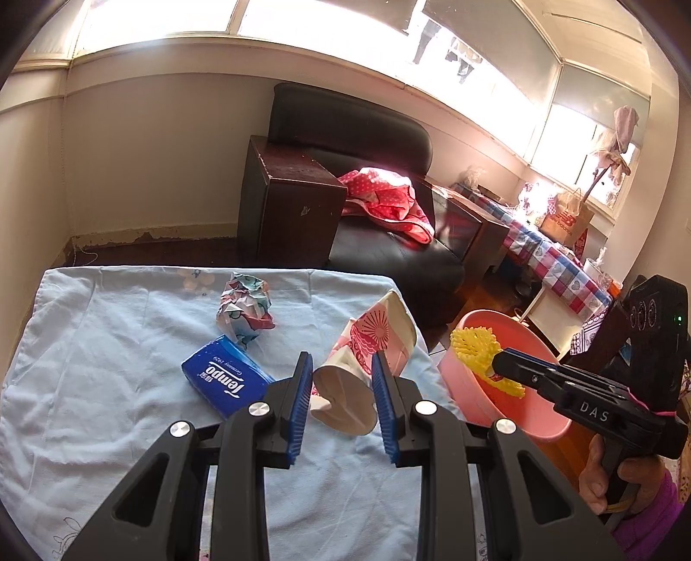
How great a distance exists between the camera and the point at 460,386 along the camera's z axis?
0.857ft

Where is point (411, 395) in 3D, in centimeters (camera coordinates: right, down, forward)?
(2.4, 3.6, 8.7)

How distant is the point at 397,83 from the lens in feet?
3.166

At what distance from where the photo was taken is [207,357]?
0.663 ft

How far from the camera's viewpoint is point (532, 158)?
5.619 ft

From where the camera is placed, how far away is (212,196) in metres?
1.095

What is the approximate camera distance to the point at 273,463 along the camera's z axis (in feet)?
0.210

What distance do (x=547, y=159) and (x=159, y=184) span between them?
2.789 m

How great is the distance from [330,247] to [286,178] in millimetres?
205

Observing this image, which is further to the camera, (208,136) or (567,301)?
(567,301)

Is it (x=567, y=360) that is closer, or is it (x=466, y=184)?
(x=567, y=360)

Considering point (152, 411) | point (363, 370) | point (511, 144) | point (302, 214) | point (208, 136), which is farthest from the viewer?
point (511, 144)

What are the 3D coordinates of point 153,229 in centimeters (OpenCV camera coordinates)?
(-93.1, -31.5, 104.4)

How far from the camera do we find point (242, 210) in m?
1.015

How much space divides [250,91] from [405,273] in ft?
3.151

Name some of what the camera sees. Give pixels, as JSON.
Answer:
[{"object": "blue cloth", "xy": [108, 345]}]

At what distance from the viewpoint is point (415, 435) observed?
2.68 inches

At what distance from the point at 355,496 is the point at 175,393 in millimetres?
177
